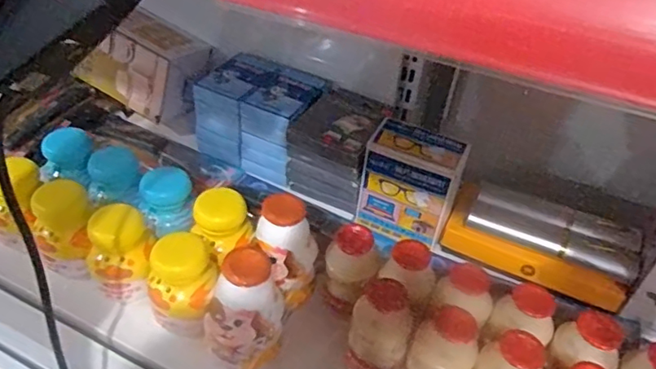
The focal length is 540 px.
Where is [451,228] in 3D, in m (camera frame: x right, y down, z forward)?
(0.121, 0.043, 0.536)

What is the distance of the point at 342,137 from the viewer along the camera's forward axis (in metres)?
0.533

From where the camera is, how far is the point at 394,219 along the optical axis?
0.536 metres

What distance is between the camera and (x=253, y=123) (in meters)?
0.572

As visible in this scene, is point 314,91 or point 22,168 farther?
point 314,91

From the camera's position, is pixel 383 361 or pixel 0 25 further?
pixel 383 361

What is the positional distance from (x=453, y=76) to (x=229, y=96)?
0.808 feet

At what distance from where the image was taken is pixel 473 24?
230mm

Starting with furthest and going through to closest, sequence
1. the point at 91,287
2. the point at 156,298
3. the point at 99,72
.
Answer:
the point at 99,72, the point at 91,287, the point at 156,298

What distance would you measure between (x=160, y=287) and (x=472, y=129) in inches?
15.46

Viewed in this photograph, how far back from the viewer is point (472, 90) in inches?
24.21

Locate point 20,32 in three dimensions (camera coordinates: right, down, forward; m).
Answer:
(-0.120, -0.059, 0.211)

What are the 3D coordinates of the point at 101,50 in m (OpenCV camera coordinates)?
(-0.262, -0.156, 0.627)

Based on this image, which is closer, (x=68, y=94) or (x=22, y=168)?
(x=22, y=168)

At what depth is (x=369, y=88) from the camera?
607 mm

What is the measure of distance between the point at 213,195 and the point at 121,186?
0.336ft

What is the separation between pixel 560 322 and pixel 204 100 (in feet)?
1.322

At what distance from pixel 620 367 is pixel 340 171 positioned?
0.289 m

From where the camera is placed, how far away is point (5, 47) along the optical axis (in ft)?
0.698

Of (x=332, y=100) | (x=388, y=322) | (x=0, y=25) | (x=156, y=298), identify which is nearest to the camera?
(x=0, y=25)

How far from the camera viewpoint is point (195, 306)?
430 mm

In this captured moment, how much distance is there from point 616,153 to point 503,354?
13.50 inches

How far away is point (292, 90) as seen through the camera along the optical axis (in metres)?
0.588
